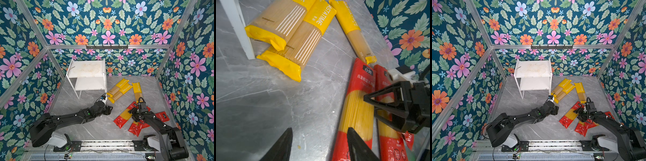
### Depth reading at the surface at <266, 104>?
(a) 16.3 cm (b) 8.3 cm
a

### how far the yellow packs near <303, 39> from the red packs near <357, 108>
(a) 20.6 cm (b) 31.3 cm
a

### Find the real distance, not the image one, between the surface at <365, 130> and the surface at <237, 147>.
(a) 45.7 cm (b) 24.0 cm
b

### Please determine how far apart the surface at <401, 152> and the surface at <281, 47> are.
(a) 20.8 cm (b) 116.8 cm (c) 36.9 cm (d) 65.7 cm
c

